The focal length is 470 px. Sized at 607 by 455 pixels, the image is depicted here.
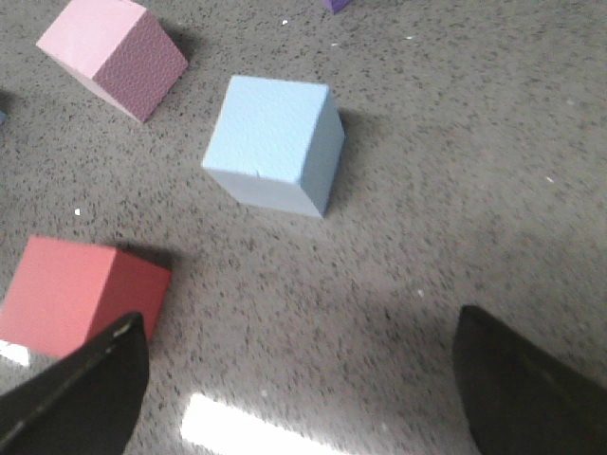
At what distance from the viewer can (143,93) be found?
33.9 centimetres

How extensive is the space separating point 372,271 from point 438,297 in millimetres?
40

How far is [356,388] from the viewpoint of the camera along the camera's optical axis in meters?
0.258

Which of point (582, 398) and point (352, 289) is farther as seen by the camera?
point (352, 289)

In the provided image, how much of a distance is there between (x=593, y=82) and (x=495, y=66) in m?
0.056

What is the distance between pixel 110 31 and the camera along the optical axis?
30.7 cm

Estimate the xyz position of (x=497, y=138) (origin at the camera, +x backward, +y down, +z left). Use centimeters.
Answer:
(-28.4, -4.7, -11.9)

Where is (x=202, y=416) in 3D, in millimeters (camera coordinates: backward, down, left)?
(-274, 116, 57)

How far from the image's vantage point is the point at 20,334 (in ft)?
0.824

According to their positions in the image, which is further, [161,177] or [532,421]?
[161,177]

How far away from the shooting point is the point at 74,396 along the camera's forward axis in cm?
8.2

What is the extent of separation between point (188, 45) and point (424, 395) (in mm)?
299

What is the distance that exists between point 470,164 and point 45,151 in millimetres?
314

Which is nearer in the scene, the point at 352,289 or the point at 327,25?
the point at 352,289

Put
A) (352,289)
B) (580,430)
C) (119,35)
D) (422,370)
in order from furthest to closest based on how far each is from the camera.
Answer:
(119,35), (352,289), (422,370), (580,430)

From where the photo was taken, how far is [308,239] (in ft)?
0.959

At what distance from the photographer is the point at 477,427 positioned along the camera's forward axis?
0.346 feet

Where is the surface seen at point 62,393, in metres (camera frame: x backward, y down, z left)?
(-0.078, 0.029, 0.040)

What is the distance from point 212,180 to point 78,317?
0.122m

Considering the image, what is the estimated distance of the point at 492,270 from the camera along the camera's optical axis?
26.1cm

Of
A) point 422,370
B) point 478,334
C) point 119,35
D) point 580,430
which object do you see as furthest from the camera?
point 119,35

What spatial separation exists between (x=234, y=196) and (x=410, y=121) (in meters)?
0.123

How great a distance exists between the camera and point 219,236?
30.8 cm
